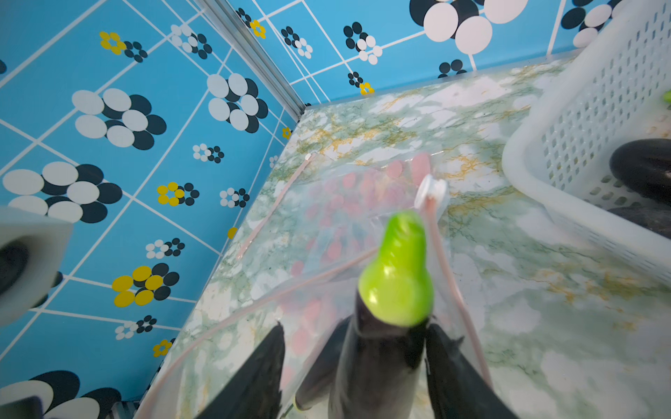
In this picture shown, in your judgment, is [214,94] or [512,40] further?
[214,94]

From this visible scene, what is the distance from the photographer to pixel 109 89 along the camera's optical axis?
396 millimetres

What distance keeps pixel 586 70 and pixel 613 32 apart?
0.038 meters

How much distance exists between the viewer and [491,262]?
253 mm

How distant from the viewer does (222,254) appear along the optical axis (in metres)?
0.554

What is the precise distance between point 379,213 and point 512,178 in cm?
19.1

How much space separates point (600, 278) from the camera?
0.206 m

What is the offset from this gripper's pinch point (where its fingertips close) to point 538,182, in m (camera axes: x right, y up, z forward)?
(0.138, 0.066, 0.077)

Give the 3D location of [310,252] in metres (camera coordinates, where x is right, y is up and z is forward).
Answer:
(-0.062, -0.073, 0.385)

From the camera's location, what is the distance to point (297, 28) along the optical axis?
49.0cm

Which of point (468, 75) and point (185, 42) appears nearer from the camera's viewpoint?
point (468, 75)

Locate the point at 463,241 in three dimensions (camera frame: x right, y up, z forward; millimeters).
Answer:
(136, -40, 277)

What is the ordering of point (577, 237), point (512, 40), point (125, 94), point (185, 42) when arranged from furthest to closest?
point (185, 42), point (125, 94), point (512, 40), point (577, 237)

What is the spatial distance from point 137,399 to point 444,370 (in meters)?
0.649

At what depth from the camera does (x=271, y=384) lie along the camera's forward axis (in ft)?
0.261

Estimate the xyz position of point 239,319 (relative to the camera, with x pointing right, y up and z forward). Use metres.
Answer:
(-0.182, -0.178, 0.388)

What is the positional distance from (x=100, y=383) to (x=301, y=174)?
50.3 centimetres

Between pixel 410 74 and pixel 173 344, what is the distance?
67.8 cm

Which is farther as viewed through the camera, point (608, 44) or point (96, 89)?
point (96, 89)

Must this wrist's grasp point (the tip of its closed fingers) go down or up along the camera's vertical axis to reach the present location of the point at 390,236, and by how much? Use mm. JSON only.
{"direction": "up", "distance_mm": 41}

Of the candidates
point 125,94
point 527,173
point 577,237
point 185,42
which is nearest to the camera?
point 527,173

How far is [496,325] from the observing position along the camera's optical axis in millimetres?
225

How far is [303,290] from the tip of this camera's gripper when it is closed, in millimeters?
277

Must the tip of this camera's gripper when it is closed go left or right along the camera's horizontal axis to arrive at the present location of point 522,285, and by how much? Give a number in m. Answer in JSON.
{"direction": "right", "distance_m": 0.170}

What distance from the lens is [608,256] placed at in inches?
8.29

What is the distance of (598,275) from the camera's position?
0.682 feet

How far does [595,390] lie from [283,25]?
0.670 metres
